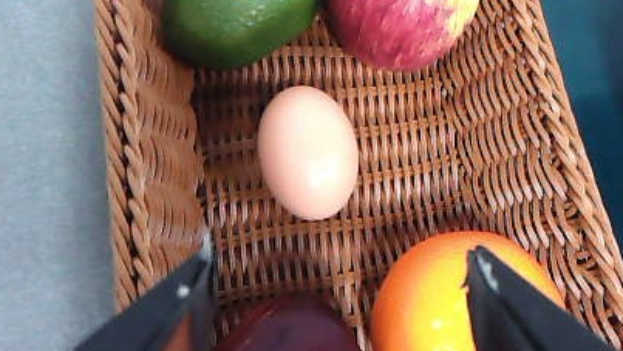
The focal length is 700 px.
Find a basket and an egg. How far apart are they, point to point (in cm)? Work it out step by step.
Basket: at (138, 102), depth ≈ 28.0 cm
Egg: at (308, 149), depth ≈ 29.6 cm
Offset across the image ≈ 7.0 cm
Depth offset = 29.6 - 28.0 = 1.6 cm
Distance = √(offset across the image² + depth offset²) = √(7.0² + 1.6²) = 7.2 cm
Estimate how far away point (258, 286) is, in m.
0.31
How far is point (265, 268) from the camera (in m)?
0.31
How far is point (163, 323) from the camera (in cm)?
9.7
